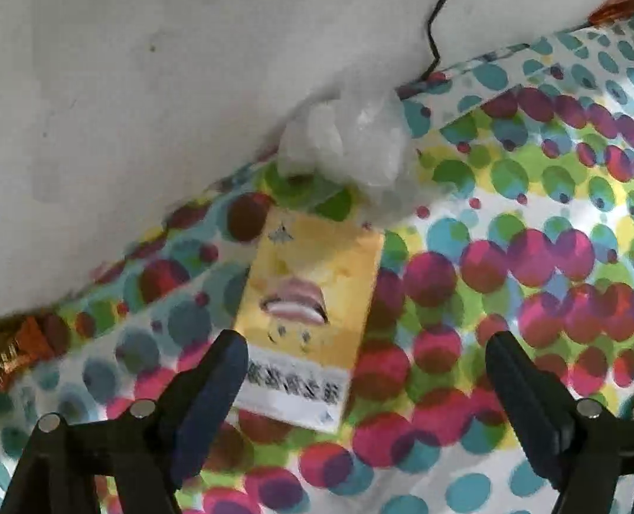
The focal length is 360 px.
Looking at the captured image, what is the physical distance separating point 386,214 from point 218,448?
142 millimetres

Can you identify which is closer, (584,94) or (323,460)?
(323,460)

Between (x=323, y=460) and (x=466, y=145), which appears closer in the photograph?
(x=323, y=460)

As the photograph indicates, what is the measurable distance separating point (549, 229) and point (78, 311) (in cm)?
26.8

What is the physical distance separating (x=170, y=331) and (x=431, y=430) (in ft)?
0.44

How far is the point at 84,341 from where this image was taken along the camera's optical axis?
173mm

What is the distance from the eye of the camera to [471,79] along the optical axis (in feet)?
0.62

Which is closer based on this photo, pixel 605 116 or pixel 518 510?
pixel 518 510

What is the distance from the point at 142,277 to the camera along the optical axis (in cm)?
17.8

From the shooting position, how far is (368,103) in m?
0.16

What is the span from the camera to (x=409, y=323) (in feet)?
0.53

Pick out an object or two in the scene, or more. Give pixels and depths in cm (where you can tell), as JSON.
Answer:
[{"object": "crumpled clear plastic bag", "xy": [352, 138]}, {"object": "white wall", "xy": [105, 2], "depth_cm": 8.0}, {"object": "spotted tablecloth", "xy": [579, 191], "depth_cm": 16.7}, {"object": "yellow box", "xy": [313, 297]}]

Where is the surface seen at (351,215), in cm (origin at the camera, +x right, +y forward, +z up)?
(1.7, 17.5, 2.0)

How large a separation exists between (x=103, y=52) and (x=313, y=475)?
19.4 centimetres

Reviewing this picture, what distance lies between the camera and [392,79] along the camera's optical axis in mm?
194

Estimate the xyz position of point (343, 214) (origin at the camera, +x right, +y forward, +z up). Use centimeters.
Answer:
(1.3, 17.5, 2.1)

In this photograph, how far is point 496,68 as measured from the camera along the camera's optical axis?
7.46 inches

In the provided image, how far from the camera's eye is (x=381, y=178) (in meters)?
0.16
